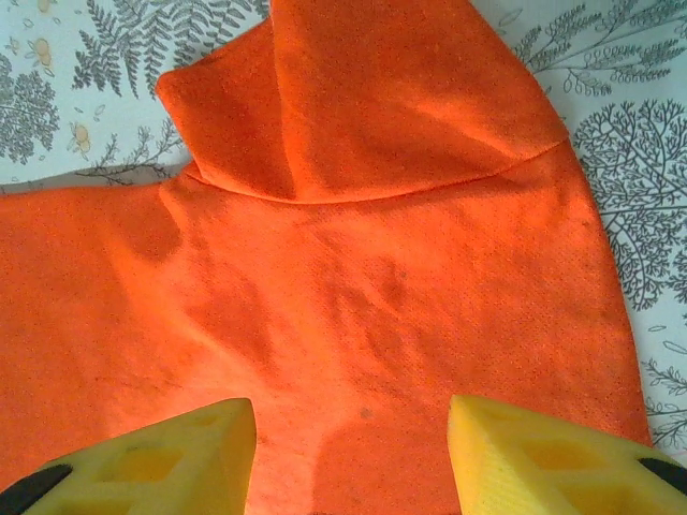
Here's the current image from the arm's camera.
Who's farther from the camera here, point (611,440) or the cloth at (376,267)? cloth at (376,267)
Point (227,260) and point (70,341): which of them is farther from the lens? point (70,341)
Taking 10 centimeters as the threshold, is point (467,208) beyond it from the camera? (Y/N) Y
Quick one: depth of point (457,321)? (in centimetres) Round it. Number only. 18
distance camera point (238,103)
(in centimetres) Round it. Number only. 20
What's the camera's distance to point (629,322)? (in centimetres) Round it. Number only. 17
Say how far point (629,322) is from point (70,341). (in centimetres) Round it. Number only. 33
